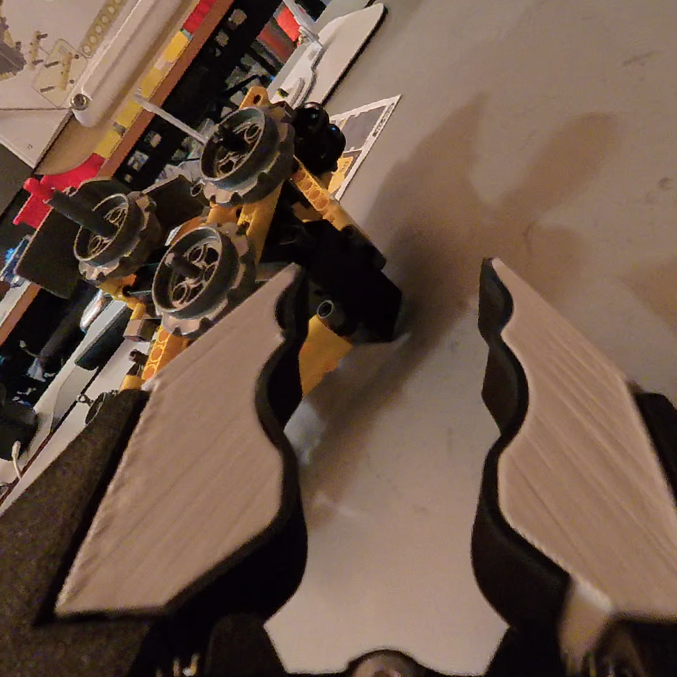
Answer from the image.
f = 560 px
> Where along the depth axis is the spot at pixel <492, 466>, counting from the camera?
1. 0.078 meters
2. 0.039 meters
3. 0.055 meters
1.
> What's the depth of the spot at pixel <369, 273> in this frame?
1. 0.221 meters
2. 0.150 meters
1.
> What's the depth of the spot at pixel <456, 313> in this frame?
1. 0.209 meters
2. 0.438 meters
1.
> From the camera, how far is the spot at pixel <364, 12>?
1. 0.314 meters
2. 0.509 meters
2.
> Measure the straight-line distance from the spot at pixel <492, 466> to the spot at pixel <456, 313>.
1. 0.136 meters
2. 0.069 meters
1.
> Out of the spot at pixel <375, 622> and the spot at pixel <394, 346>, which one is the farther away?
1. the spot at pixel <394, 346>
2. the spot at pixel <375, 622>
1.
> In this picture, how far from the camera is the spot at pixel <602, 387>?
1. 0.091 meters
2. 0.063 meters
1.
